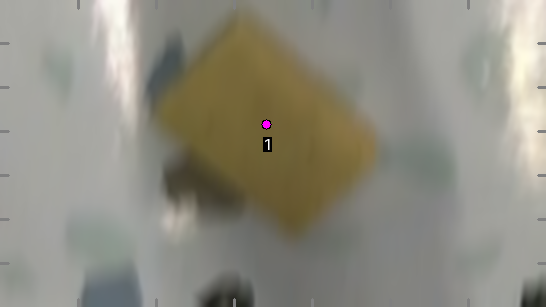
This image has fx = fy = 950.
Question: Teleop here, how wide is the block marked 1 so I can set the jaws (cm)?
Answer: 2.2 cm.

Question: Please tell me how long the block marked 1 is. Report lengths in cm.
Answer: 3.2 cm.

